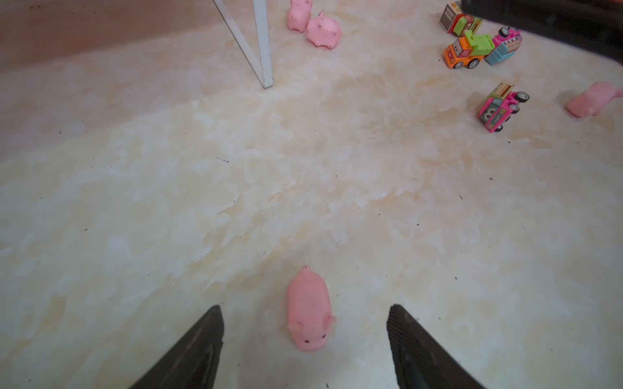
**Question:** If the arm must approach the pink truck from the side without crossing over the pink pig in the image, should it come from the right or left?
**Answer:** right

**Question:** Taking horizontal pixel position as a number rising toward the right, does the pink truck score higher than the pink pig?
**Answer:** yes

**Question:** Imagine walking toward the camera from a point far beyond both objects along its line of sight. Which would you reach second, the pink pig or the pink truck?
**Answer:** the pink pig

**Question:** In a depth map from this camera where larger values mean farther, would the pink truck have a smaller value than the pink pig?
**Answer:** no

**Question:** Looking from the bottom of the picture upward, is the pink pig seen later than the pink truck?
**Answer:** no

